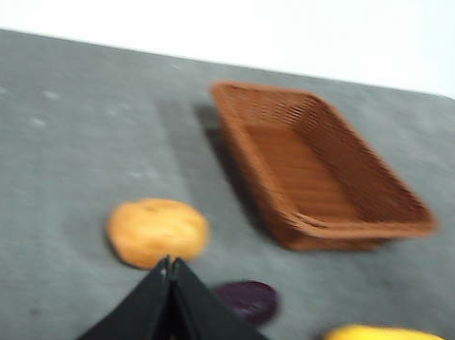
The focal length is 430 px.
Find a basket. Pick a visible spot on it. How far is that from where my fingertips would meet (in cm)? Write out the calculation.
Where the fingertips would meet: at (170, 272), depth ~ 13.3 cm
Basket: at (326, 193), depth ~ 56.2 cm
Forward = object depth - fingertip depth = 56.2 - 13.3 = 42.9 cm
Right of the fingertips ~ 20.1 cm
Down from the fingertips ~ -1.6 cm
Straight-line distance = sqrt(forward**2 + right**2 + down**2) = sqrt(42.9**2 + 20.1**2 + (-1.6)**2) = 47.4 cm
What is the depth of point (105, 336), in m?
0.085
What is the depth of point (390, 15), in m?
0.841
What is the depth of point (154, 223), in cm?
36.0
